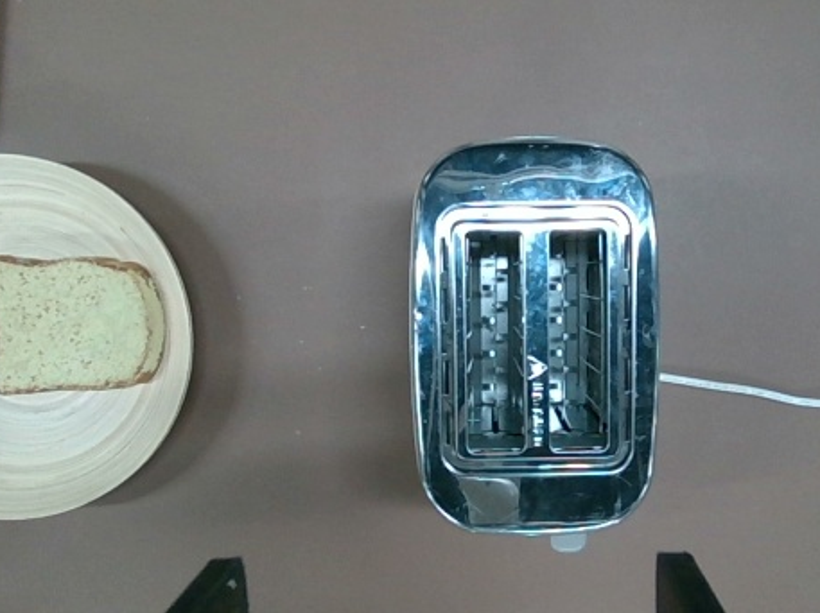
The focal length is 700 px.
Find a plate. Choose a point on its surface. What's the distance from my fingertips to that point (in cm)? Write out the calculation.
Where the fingertips would meet: at (451, 567), depth ≈ 16.4 cm
Plate: at (0, 456), depth ≈ 59.2 cm
Ahead = object depth − fingertip depth = 59.2 − 16.4 = 42.8 cm
Right of the fingertips ≈ -41.7 cm
Down from the fingertips ≈ 6.2 cm
Total distance = √(ahead² + right² + down²) = √(42.8² + (-41.7)² + 6.2²) = 60.1 cm
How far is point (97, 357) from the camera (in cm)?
57.2
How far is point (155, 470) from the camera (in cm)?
61.6
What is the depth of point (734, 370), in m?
0.613
